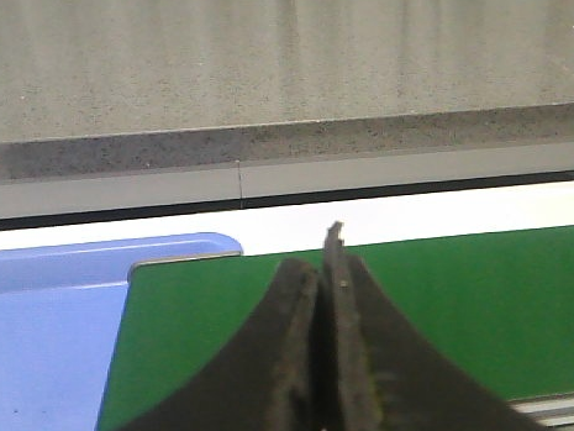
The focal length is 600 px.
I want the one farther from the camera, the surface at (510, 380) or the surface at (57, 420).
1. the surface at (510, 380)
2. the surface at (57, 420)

2

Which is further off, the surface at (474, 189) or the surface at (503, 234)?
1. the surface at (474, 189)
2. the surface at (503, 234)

1

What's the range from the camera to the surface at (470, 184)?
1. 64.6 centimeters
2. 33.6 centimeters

1

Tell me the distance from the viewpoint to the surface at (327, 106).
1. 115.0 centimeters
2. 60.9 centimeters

2

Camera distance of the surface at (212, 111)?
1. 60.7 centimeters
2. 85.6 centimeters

1

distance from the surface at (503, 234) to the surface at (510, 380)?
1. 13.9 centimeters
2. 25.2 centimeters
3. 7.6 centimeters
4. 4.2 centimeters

1

